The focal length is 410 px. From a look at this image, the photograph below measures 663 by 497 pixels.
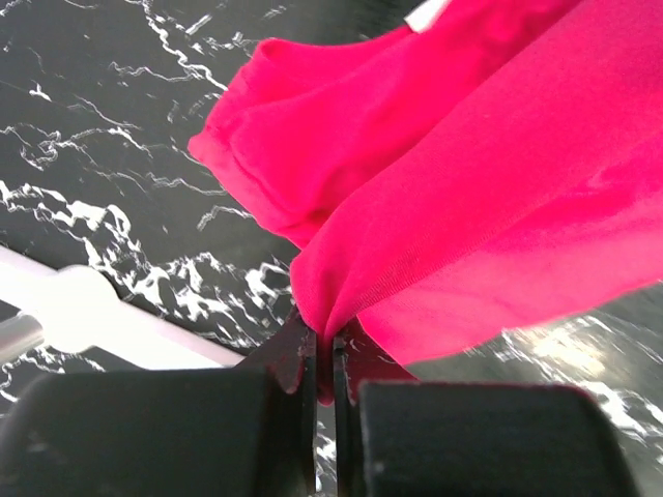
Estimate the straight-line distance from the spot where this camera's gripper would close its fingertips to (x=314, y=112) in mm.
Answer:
99

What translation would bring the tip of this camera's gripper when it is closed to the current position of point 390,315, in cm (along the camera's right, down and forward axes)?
(3.2, 1.4, 6.3)

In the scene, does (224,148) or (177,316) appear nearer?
(224,148)

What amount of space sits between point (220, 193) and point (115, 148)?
0.263 feet

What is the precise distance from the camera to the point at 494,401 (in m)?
0.033

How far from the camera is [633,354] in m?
0.219

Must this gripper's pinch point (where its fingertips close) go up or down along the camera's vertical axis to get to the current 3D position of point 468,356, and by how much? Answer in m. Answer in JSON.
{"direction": "down", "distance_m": 0.043}

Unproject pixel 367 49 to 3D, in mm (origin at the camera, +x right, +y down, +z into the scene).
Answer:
(17, -100, 198)

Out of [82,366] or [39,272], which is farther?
[82,366]

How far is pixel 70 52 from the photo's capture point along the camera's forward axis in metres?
0.257

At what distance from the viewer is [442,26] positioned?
18.7cm

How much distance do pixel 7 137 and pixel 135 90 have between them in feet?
0.372

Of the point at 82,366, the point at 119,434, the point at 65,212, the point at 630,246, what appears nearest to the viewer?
the point at 119,434

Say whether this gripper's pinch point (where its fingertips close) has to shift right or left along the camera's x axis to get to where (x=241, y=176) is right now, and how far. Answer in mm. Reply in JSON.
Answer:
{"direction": "left", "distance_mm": 45}

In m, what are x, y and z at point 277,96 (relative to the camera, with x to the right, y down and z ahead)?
(-0.028, -0.078, 0.202)

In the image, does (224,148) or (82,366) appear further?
(82,366)

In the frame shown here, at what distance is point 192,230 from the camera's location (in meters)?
0.266

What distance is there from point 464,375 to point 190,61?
251 millimetres

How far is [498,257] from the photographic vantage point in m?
0.197

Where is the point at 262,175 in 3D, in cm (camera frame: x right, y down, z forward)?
(-3.5, -3.9, 20.3)

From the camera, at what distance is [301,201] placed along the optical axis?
20.3cm

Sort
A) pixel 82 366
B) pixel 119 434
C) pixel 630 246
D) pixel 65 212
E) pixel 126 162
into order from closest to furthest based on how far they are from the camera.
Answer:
pixel 119 434, pixel 630 246, pixel 126 162, pixel 65 212, pixel 82 366

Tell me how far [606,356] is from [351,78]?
0.668ft

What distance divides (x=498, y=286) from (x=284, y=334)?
5.63 inches

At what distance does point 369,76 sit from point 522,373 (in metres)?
0.187

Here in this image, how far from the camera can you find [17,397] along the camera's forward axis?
1.27 inches

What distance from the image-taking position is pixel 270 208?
210 mm
